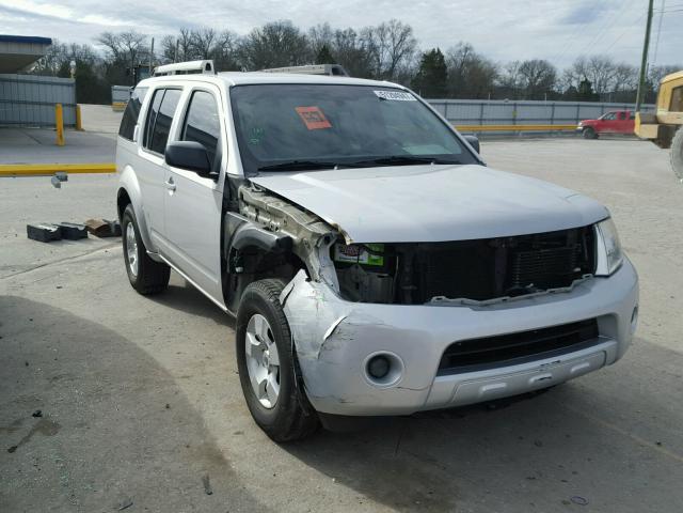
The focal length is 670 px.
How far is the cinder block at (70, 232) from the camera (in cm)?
849.2
